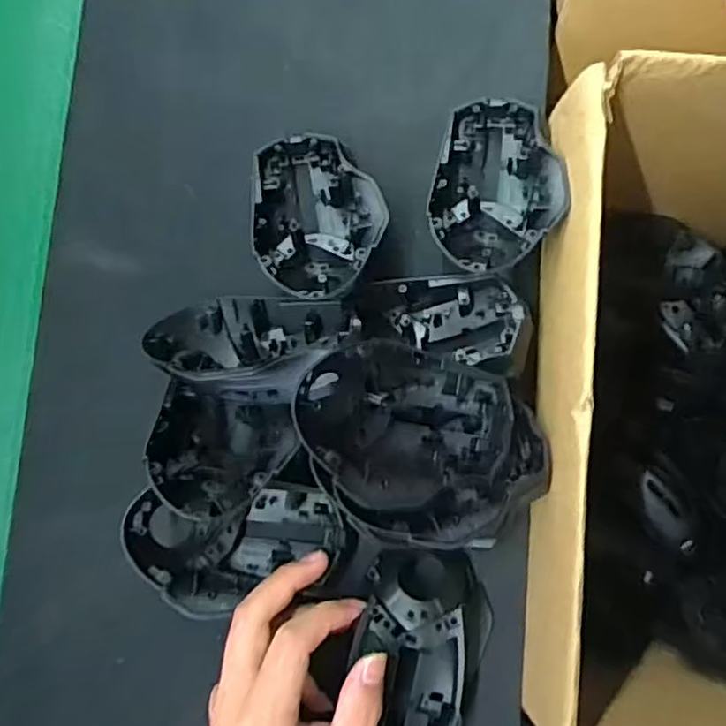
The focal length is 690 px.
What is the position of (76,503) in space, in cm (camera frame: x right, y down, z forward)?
(-17.1, 8.4, 41.1)

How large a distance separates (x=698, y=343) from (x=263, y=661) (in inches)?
18.05

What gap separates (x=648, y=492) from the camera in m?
0.527

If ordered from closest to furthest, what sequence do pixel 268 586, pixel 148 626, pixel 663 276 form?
pixel 268 586
pixel 148 626
pixel 663 276

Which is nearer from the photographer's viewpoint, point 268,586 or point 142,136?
point 268,586

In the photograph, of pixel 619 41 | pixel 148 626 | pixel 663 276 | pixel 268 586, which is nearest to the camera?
pixel 268 586

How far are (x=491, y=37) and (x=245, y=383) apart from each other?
10.91 inches

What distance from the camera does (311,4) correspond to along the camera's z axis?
459 millimetres

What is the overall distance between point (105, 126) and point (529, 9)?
0.917 feet

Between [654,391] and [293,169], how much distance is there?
0.380 meters

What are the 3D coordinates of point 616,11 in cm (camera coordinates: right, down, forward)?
(15.5, -21.6, 42.3)

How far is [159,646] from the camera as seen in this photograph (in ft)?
1.313

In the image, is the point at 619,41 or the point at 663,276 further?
the point at 663,276

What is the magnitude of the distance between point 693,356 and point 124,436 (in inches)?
18.62

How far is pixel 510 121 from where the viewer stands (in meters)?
0.421

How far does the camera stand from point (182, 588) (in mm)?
362

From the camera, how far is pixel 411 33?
451mm

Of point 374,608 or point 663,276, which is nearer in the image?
point 374,608

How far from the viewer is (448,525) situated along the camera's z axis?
1.098 ft

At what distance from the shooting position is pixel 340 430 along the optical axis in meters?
0.348

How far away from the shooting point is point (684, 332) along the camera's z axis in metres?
0.596

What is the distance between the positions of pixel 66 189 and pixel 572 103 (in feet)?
1.011

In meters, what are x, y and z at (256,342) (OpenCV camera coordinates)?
(-0.060, -0.012, 0.390)
